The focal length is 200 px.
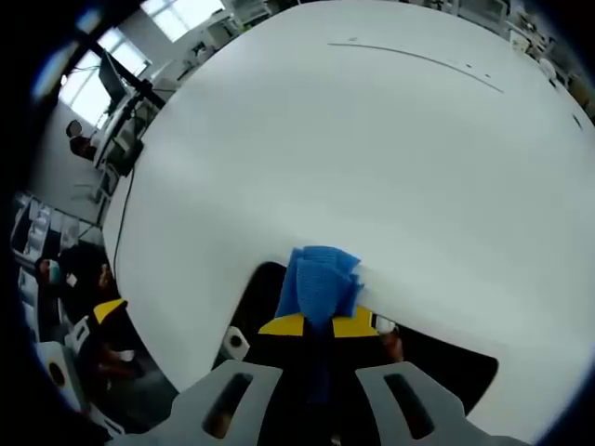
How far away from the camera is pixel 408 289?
123 mm

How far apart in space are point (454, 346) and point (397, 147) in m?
0.172

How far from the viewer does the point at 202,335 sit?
15.6 centimetres

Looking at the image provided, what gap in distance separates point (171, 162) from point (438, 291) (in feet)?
1.236

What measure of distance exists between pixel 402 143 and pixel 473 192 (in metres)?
0.079

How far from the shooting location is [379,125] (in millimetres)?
162

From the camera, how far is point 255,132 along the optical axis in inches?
7.98

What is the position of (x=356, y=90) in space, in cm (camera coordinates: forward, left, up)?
(18.2, -5.3, 15.8)

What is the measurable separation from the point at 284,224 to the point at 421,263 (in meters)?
0.113

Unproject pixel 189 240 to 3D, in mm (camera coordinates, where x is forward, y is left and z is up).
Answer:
(190, 136, -14)

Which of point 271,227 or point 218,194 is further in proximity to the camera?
point 218,194

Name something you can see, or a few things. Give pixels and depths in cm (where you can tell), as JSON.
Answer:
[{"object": "blue cloth", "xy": [319, 282], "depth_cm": 10.5}, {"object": "table", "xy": [372, 149], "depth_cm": 15.8}, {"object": "mirror", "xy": [465, 367]}]

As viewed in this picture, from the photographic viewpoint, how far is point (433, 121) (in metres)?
0.149

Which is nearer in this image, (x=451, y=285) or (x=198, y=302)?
(x=451, y=285)

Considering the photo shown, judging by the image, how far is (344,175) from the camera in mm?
158

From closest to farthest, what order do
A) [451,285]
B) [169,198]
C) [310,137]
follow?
[451,285] < [310,137] < [169,198]

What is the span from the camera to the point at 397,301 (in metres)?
0.123

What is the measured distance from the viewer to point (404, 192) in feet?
0.463
